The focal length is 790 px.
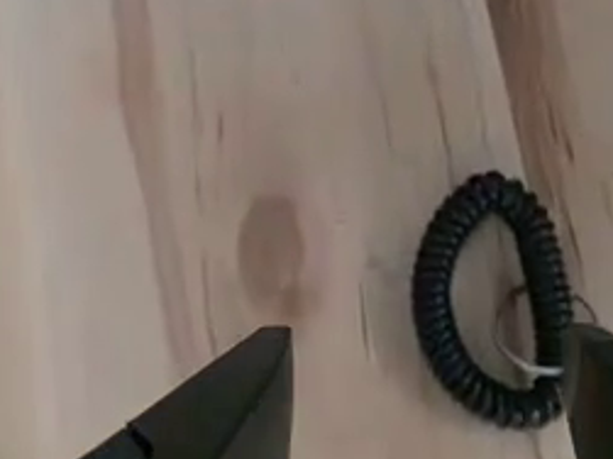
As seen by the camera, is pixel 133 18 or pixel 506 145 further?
pixel 133 18

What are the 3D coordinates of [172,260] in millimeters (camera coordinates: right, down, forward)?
(-34, 8, 205)

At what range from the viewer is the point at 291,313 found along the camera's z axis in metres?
0.198

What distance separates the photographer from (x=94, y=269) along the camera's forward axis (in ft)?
0.685

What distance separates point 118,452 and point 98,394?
140 mm

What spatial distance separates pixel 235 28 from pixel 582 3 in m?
0.090

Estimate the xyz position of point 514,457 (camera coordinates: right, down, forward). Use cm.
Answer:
(4.9, 5.4, 18.3)

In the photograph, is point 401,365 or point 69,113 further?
point 69,113

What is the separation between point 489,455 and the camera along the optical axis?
0.184 m

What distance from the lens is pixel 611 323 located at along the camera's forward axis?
18.4 centimetres

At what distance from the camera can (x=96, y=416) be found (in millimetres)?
203

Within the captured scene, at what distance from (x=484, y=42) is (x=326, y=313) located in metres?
0.080

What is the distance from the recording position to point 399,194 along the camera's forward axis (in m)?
0.198

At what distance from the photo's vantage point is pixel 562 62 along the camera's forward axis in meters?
0.195

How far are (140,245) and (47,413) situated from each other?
48 millimetres

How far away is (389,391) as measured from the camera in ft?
0.626

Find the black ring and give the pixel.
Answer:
(496, 301)
